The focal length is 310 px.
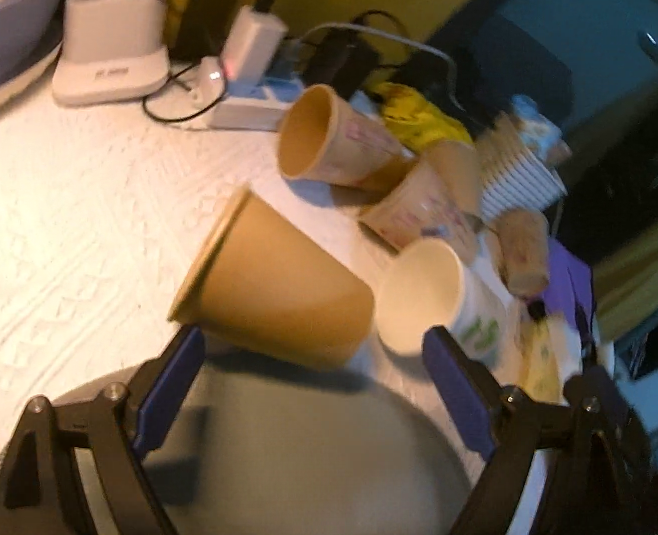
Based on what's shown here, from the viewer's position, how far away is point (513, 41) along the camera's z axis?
0.280 meters

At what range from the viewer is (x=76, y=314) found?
110mm

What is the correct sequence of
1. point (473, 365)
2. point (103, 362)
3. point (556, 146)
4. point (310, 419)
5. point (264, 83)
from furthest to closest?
point (556, 146) → point (264, 83) → point (310, 419) → point (103, 362) → point (473, 365)

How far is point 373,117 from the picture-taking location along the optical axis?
0.287 metres

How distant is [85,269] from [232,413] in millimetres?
105

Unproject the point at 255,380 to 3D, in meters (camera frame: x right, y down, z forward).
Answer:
(-0.037, 0.058, 0.146)

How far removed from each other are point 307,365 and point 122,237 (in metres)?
0.120

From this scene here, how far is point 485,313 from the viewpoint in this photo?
0.575 ft

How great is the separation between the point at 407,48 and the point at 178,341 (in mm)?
339

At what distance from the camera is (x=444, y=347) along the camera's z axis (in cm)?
10.0

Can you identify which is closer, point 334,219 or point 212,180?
point 212,180

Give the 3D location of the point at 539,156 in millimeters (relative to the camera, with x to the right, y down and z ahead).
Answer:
(257, -128, 289)

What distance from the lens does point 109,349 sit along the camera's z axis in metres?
0.114

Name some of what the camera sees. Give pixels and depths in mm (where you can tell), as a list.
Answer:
- white tablecloth (38,225)
- toppled brown cup (278,285): 111 mm

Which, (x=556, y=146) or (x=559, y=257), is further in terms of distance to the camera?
(x=559, y=257)

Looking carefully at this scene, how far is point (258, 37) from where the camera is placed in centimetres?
17.2

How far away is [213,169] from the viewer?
192 millimetres

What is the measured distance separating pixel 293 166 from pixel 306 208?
35mm
